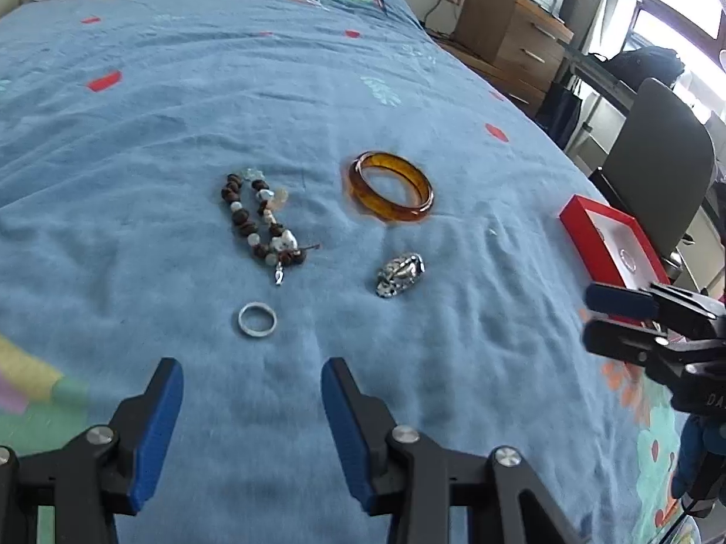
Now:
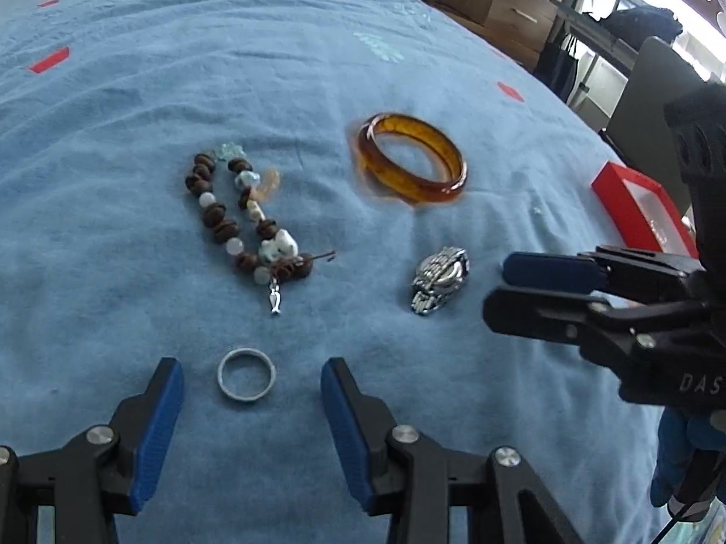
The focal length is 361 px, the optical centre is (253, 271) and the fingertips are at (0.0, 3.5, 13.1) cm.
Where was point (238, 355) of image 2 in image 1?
[252, 307]
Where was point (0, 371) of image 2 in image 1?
[77, 309]
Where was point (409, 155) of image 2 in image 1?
[388, 185]
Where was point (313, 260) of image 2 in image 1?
[306, 252]
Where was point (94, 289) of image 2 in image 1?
[154, 258]
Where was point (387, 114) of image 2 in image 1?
[374, 152]
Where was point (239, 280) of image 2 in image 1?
[255, 261]
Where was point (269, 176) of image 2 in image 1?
[280, 193]
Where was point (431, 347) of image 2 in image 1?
[388, 318]
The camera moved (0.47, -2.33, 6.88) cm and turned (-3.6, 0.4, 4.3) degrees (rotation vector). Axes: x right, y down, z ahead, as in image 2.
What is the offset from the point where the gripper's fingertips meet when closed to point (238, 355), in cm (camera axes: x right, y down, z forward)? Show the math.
Same point in image 1: (252, 307)
Lens distortion: small
Without the rotation = (252, 307) rotated by (3.6, -0.4, -4.3) degrees = (251, 284)
Parallax in y = 284 - 355 = -71 px
Pixels from centre = 284 - 271 = 13 px
Depth = (focal length × move down - pixels from centre × move ahead) / parallax = (361 × (-2.33) - 13 × 6.88) / (-71) = (-841.13 - 89.44) / (-71) = -930.57 / (-71) = 13.1 cm
Right of the camera = (x - centre x) × depth / focal length = (238 - 253) × 13.1 / 361 = -0.5 cm
Down from the camera = (y - centre y) × depth / focal length = (355 - 271) × 13.1 / 361 = 3.0 cm
From the fingertips = (right, down, depth) - fingertips = (-0.5, 3.0, 13.1) - (0.0, 3.5, 13.1) = (-0.5, -0.5, 0.0) cm
Is that point where the fingertips would close? yes
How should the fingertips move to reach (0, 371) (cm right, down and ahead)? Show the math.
Same point in image 1: (77, 309)
Lens distortion: too large to triangulate
Depth ≈ 11.3 cm
Right of the camera ≈ -10.0 cm
Down from the camera ≈ 3.9 cm
From the fingertips = (right, down, depth) - fingertips = (-10.0, 3.9, 11.3) - (0.0, 3.5, 13.1) = (-10.0, 0.4, -1.8) cm
Is that point where the fingertips would close? no
